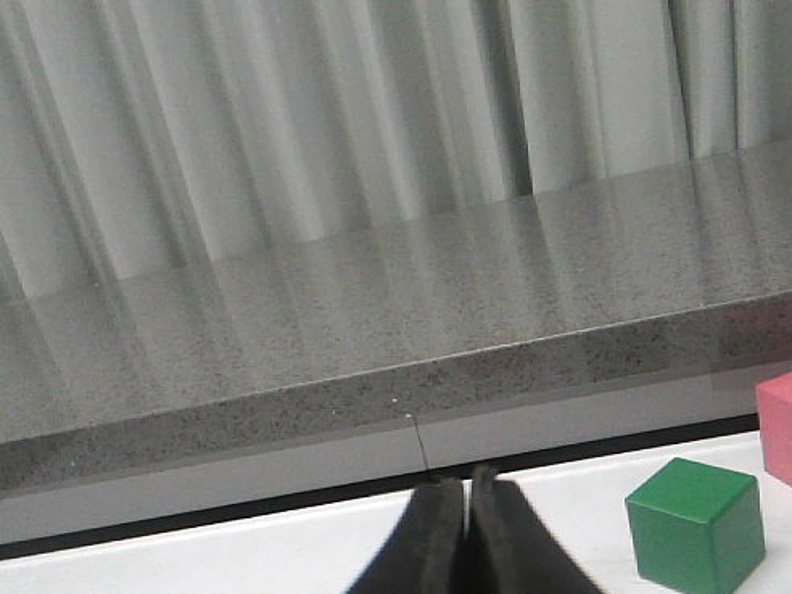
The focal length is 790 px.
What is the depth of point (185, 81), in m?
1.12
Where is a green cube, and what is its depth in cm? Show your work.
Pixel: (694, 515)
Opposite edges: (628, 513), (764, 547)
Span in pixels = sqrt((764 - 628)^2 + (547 - 513)^2) = 140 px
Physical span ≈ 7.3 cm
Distance = focal length * physical span / span in pixels = 790 * 7.3 / 140 = 41.2 cm
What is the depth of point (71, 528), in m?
0.62
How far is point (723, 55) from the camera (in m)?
1.07
